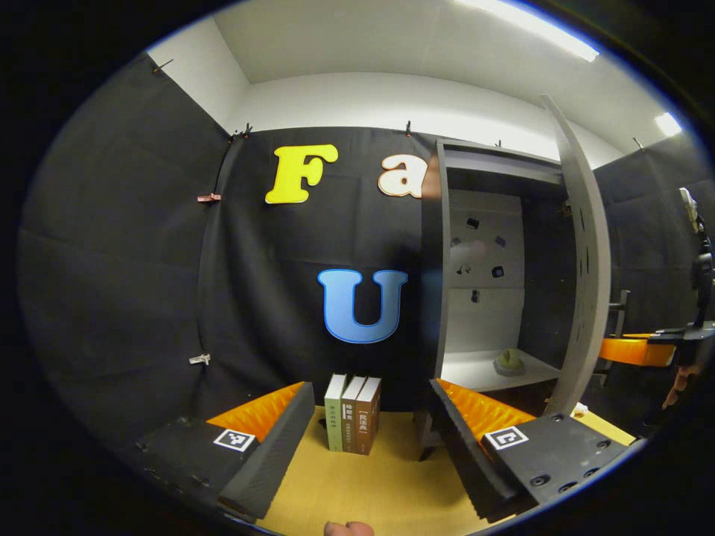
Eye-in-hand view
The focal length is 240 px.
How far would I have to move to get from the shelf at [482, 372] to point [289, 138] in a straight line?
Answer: Roughly 122.2 cm.
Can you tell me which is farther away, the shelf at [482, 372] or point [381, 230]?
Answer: Point [381, 230].
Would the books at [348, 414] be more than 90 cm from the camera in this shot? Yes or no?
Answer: No.
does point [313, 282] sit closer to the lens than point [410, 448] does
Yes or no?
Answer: No.
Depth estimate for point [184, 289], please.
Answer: Roughly 66.7 cm.
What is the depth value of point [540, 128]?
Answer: Roughly 93.2 cm.
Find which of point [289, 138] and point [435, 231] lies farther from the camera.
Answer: Point [289, 138].
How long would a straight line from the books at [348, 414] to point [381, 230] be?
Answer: Roughly 69.4 cm.
